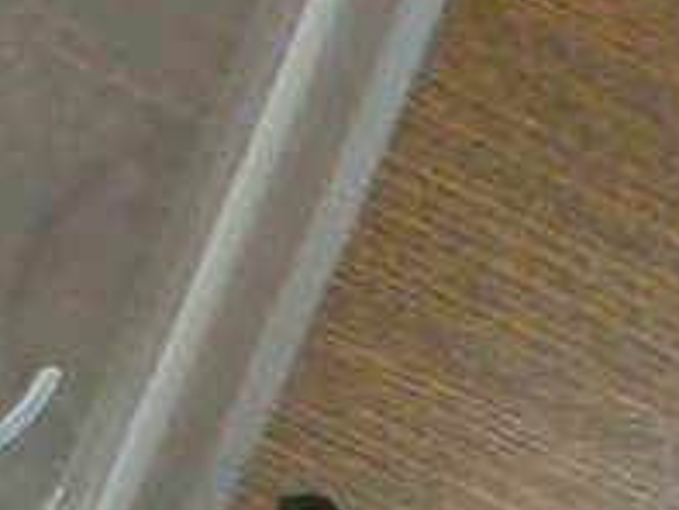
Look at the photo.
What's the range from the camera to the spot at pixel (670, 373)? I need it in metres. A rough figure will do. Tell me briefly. Somewhere near 0.18 m.
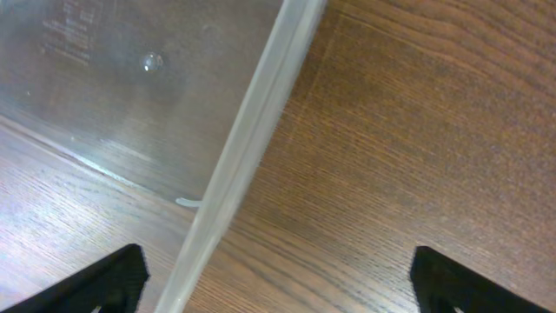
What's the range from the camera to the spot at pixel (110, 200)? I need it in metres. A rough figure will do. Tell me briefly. Somewhere near 0.19 m.
